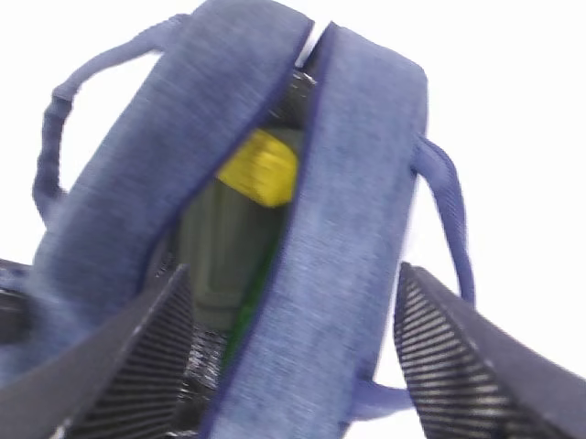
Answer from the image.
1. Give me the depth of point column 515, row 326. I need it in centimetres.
29.5 centimeters
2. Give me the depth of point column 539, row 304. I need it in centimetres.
29.4 centimeters
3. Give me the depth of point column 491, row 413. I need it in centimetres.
6.9 centimeters
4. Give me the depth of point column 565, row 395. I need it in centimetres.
6.6 centimeters
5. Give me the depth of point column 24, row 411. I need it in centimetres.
6.1 centimeters
